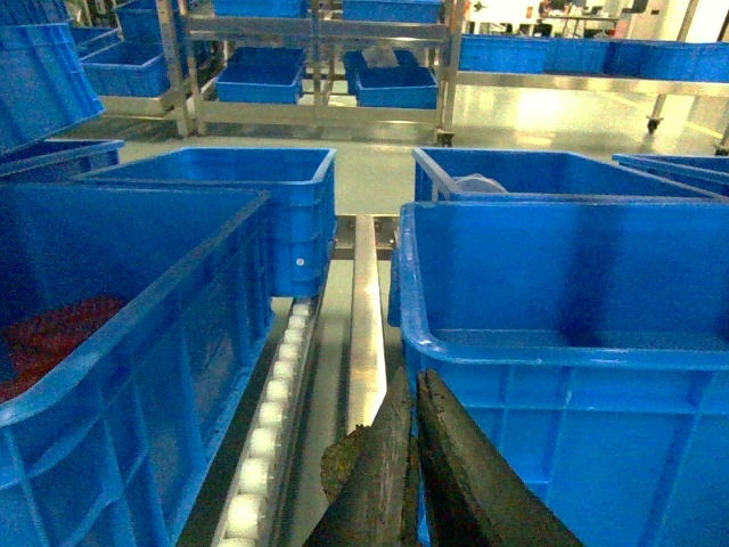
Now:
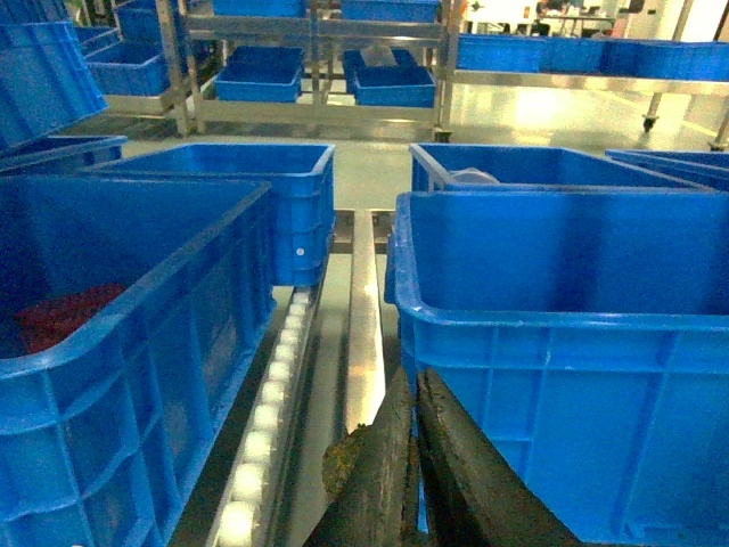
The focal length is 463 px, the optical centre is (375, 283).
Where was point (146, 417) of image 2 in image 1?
[130, 457]
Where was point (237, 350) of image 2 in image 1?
[233, 369]
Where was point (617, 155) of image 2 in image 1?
[626, 160]
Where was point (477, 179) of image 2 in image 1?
[483, 186]
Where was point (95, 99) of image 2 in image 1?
[90, 102]
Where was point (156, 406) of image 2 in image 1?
[141, 445]
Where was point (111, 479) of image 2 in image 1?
[89, 531]
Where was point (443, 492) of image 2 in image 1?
on the gripper
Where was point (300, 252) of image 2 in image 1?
[300, 262]
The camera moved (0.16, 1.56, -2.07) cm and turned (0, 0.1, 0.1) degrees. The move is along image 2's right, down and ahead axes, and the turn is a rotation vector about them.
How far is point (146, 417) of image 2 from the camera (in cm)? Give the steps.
In image 1: (130, 457)
Lens distortion: small
Corrected for the turn = (130, 457) rotated by (0, -0.1, -0.1) degrees = (129, 458)
Shift in y = 458 - 417 = 41 px
Pixels from centre = 458 - 283 = 175 px
Depth = (focal length · move down - pixels from centre · move ahead) / shift = (463 · 1.56 - 175 · (-2.07)) / 41 = (722.28 - (-362.25)) / 41 = 1084.53 / 41 = 26.5 cm
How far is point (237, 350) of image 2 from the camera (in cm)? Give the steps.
In image 1: (233, 369)
Lens distortion: small
Corrected for the turn = (233, 369) rotated by (0, -0.1, -0.1) degrees = (232, 369)
Shift in y = 369 - 350 = 19 px
Pixels from centre = 369 - 283 = 86 px
Depth = (focal length · move down - pixels from centre · move ahead) / shift = (463 · 1.56 - 86 · (-2.07)) / 19 = (722.28 - (-178.02)) / 19 = 900.3 / 19 = 47.4 cm
